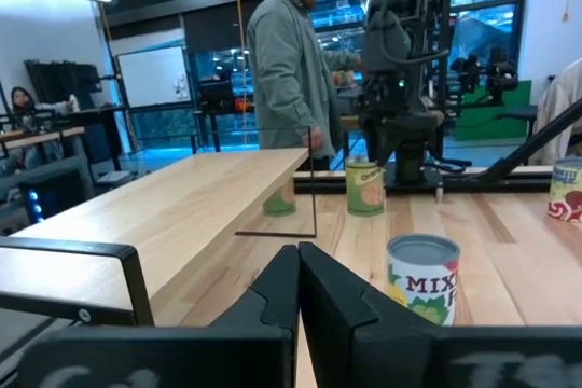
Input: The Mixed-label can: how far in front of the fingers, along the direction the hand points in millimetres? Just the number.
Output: 169
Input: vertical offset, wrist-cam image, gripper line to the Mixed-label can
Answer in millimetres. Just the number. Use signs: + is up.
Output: -116
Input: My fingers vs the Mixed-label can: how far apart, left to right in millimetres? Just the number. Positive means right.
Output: 131
